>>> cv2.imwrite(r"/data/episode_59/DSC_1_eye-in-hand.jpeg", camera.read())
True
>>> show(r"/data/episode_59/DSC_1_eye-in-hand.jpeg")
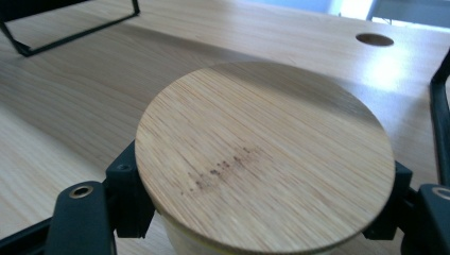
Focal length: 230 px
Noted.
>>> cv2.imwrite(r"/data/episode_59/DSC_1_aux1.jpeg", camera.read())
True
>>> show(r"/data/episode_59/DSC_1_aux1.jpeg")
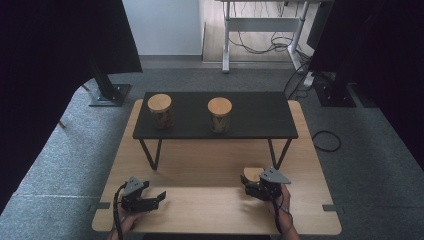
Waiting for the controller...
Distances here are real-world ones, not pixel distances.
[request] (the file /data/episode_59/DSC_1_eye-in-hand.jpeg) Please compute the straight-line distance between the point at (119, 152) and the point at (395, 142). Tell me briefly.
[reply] Straight line: 21.8 centimetres.
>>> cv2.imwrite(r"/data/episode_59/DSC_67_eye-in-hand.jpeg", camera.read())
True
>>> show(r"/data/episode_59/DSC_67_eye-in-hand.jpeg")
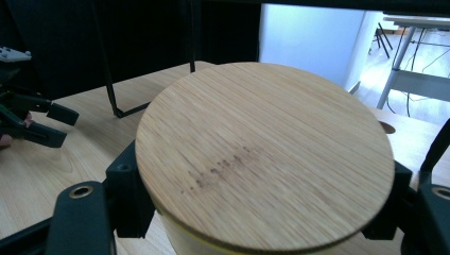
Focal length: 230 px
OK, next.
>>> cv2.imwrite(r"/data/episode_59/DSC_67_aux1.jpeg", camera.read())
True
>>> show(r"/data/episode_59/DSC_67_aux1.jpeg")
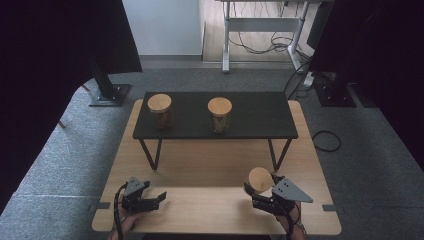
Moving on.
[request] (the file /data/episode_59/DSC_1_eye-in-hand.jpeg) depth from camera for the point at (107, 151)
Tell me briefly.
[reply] Approximately 17.8 centimetres.
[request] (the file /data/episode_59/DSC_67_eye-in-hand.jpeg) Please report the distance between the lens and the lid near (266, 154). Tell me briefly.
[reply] It's 6.9 centimetres away.
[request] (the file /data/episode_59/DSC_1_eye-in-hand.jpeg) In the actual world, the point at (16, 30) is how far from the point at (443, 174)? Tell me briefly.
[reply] Just about 56.5 centimetres.
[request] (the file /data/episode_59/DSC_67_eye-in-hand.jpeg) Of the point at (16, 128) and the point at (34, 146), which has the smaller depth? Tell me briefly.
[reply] the point at (16, 128)
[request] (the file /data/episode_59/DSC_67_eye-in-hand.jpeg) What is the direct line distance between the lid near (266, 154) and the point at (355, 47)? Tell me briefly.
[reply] I get 186.3 centimetres.
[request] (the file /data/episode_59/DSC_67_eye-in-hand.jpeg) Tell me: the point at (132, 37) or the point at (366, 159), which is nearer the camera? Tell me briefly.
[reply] The point at (366, 159).
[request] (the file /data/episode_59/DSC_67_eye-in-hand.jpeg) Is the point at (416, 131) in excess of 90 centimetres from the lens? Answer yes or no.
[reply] No.
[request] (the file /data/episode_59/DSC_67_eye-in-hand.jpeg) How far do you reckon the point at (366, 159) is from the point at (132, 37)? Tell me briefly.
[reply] They're about 146.2 centimetres apart.
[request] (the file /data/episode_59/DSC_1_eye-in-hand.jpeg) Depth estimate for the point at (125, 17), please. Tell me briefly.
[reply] I'd estimate 40.7 centimetres.
